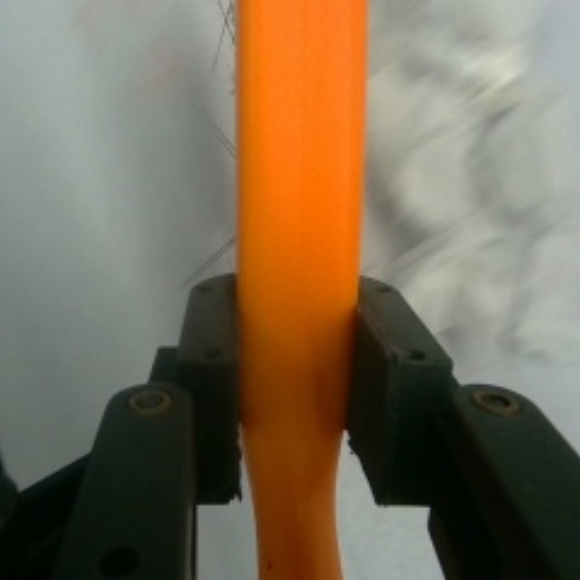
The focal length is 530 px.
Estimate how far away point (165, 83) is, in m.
0.206
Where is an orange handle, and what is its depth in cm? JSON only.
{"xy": [298, 35], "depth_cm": 8.2}
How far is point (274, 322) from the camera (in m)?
0.090
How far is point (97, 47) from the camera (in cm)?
20.8
